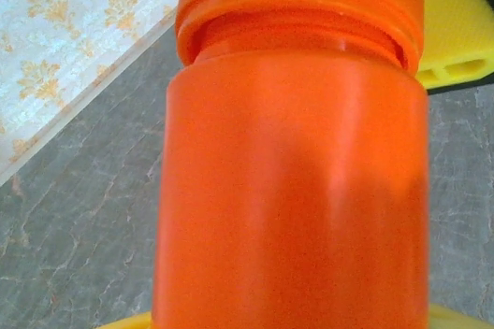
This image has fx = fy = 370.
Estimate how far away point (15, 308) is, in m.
0.330
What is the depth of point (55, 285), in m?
0.337
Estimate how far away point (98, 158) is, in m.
0.413
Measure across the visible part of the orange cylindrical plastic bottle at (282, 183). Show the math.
Real size ≈ 4.6 cm
Endpoints: (162, 183), (427, 183)
Size in pixels = 427 - 162 = 265 px
